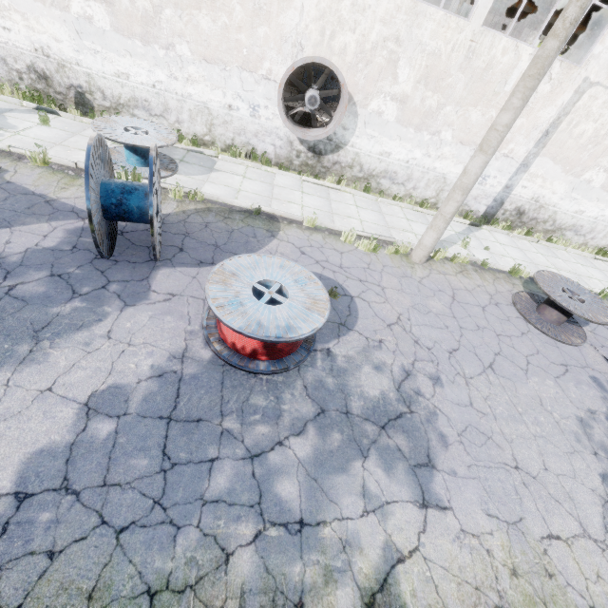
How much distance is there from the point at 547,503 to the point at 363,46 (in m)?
11.8

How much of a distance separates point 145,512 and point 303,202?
8.77m

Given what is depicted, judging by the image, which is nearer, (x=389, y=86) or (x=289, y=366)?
(x=289, y=366)

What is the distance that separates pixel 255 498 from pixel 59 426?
2.53 meters

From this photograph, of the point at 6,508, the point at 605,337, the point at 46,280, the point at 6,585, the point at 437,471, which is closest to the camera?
the point at 6,585

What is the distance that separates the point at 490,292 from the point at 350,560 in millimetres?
8046

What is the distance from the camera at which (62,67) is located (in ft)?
30.9

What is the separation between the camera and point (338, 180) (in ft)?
37.3

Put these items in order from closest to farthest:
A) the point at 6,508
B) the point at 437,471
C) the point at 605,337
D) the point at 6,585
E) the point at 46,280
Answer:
the point at 6,585 < the point at 6,508 < the point at 437,471 < the point at 46,280 < the point at 605,337

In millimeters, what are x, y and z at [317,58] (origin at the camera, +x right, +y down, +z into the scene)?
(399, -7119, 8812)

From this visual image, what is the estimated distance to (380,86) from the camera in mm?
9820

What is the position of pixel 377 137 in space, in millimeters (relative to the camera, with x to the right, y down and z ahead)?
(2624, -5943, 10836)

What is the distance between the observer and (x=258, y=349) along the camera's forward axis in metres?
4.85

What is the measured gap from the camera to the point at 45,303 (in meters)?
4.81

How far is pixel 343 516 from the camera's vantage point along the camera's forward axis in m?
3.80

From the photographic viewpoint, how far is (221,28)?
8820 mm

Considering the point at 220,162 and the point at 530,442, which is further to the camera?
the point at 220,162

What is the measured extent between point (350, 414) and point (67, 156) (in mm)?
9625

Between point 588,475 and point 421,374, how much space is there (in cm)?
312

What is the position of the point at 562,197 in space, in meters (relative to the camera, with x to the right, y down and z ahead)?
(10.59, -4.37, 12.44)

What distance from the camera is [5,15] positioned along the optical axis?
8602 millimetres

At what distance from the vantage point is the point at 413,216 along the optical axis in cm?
1159

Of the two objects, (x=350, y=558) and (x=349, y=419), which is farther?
(x=349, y=419)
